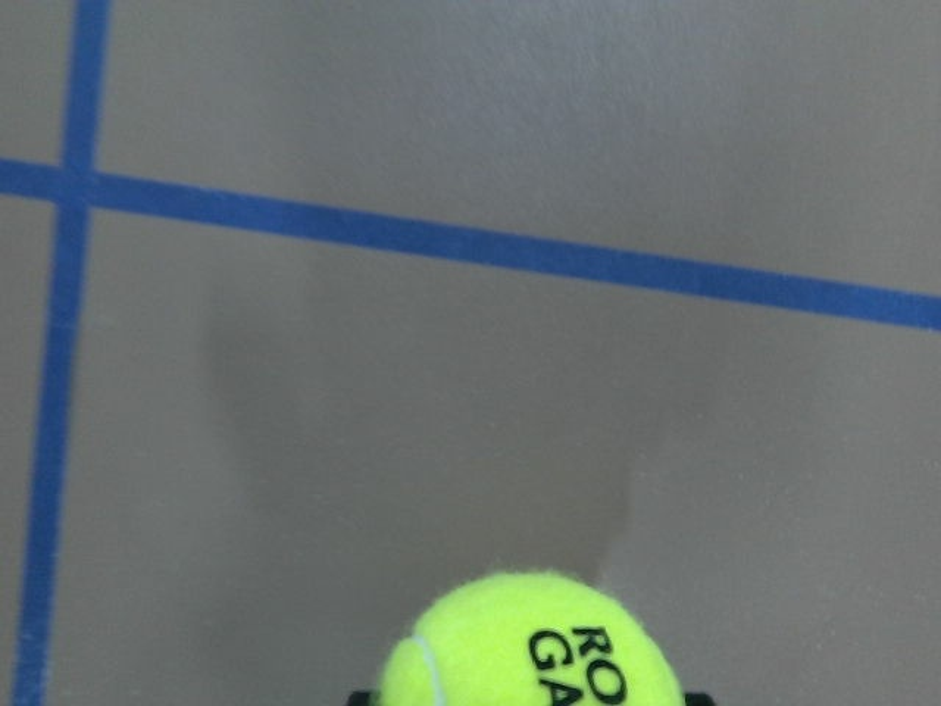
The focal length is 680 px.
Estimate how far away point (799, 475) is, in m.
0.20
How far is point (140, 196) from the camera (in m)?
0.20
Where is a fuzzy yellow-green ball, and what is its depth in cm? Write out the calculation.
Position in the image: (510, 639)
Endpoints: (405, 639), (650, 639)
Apparent span = 650 - 405 = 245 px
True span ≈ 5.0 cm
Distance = focal length * true span / apparent span = 680 * 5.0 / 245 = 13.9 cm
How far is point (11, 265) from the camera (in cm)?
19.6
